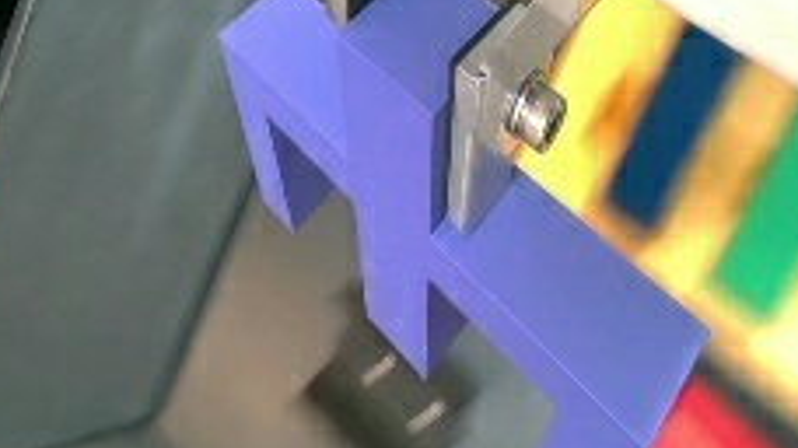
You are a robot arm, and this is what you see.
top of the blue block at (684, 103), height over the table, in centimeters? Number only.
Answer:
8.0
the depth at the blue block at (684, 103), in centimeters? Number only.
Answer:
32.0
